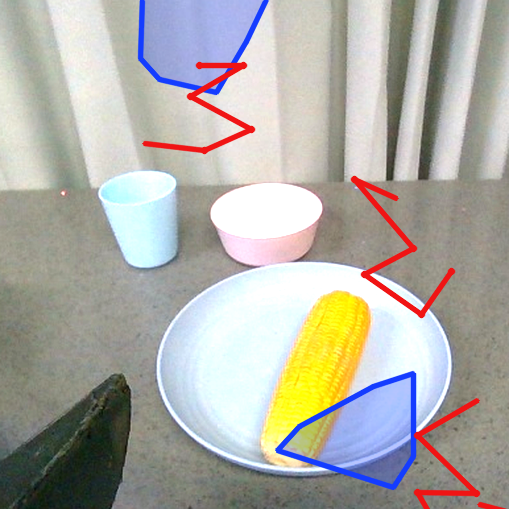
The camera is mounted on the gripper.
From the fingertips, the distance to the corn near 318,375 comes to 0.258 meters.
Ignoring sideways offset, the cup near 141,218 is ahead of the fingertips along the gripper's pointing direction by 0.385 meters.
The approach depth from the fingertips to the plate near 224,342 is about 0.274 meters.
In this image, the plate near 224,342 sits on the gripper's left.
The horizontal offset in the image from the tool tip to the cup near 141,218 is 0.164 meters left.
